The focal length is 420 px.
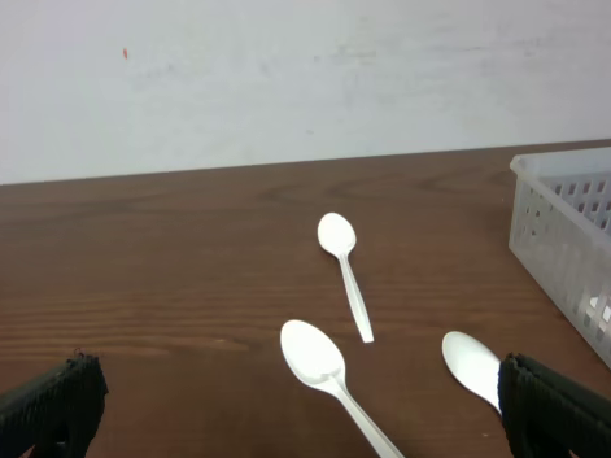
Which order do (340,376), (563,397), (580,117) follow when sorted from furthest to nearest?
1. (580,117)
2. (340,376)
3. (563,397)

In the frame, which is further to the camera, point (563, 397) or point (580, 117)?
point (580, 117)

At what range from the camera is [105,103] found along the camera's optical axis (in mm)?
549

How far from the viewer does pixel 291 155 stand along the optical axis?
59.4cm

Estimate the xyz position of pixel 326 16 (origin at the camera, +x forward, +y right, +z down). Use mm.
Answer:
(502, 25, -254)

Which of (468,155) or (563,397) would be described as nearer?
(563,397)

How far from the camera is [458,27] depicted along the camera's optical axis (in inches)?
20.26

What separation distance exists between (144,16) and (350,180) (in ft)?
1.05

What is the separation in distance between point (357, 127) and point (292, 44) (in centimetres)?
13.7

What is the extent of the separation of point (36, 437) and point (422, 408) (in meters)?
0.25

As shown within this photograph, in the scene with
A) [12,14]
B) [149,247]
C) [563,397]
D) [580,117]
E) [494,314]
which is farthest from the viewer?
[580,117]

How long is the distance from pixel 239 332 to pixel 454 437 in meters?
0.17

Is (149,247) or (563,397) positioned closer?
(563,397)

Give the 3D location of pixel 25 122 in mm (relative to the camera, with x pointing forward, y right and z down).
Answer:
(561, -382, -145)

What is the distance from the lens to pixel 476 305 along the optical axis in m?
0.35

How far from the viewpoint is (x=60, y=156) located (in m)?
0.59

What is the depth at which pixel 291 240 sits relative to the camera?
44.2 cm

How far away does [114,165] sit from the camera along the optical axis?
1.955 feet

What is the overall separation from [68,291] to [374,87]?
42.7 cm

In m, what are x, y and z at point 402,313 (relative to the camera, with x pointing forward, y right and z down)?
(0.345, 0.079, 0.069)

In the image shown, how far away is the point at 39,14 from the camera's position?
0.49 metres

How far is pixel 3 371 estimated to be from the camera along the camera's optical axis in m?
0.31

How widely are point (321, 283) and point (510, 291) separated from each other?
0.528ft
